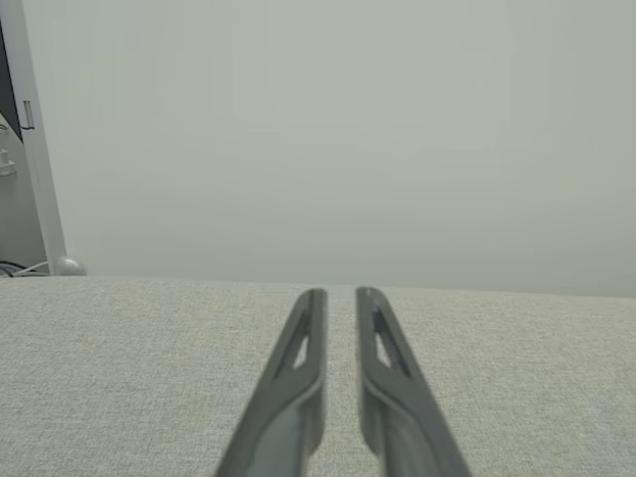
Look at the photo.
From the lens, point (158, 330) is about 35.7 centimetres away.
The range from the camera to point (510, 256) is 69.0 centimetres.
Of point (192, 144) and point (476, 424), the one farther from the camera is point (192, 144).
The z-distance from the camera to point (520, 202) is 65.5 centimetres.
The estimated distance from point (158, 330) to point (192, 144) is 32.9 centimetres.
Straight-line distance, point (318, 236) to point (520, 202): 27.0 centimetres.
Point (130, 161) has a depth from the camera of 63.8 centimetres.
Along the camera's viewing axis, point (318, 236) is 67.9 centimetres out.
